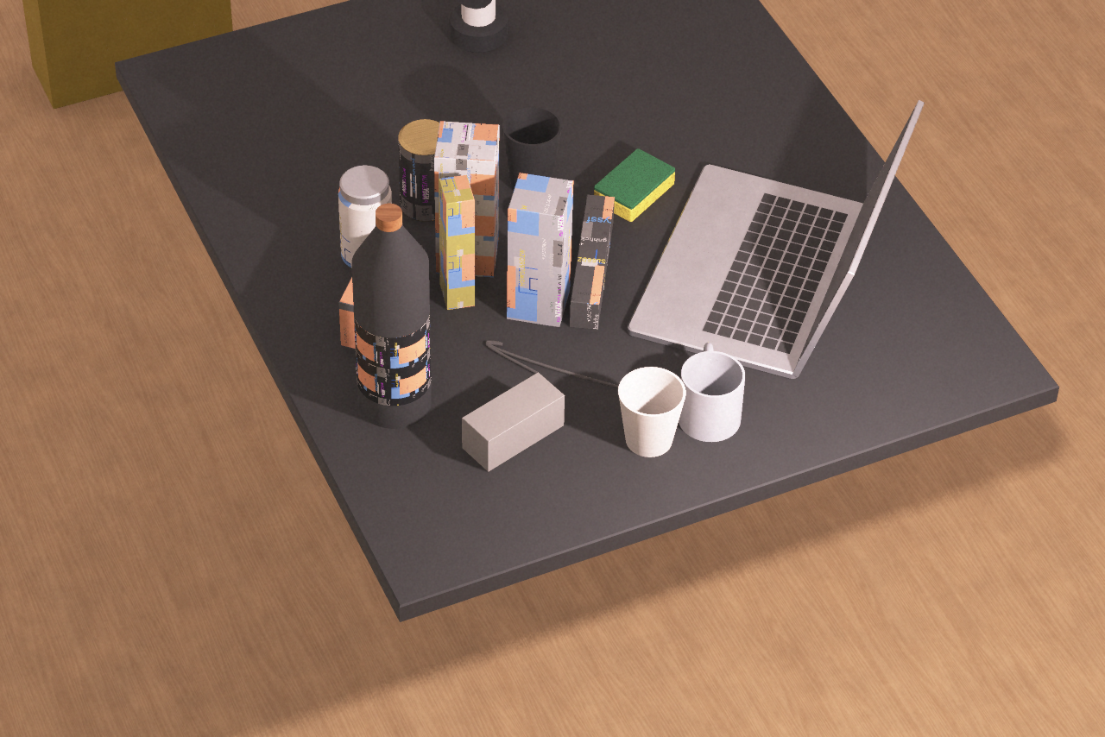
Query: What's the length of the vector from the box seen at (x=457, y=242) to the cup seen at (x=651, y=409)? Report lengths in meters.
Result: 0.31 m.
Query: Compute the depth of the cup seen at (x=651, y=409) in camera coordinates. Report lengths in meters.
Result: 3.33 m.
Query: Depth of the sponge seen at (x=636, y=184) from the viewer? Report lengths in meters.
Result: 3.60 m.
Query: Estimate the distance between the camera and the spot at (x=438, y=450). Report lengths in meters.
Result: 3.31 m.
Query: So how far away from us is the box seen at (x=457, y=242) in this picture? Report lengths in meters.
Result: 3.39 m.
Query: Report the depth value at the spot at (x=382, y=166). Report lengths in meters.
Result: 3.65 m.
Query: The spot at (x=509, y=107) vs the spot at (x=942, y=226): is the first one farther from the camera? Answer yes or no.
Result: No.
